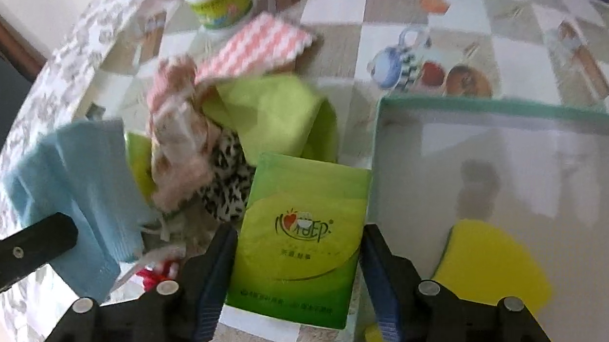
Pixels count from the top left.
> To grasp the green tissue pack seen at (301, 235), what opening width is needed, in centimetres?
4.3cm.
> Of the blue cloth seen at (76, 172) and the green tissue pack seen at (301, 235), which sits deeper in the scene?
The blue cloth.
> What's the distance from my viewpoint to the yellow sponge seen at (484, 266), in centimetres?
12.1cm.
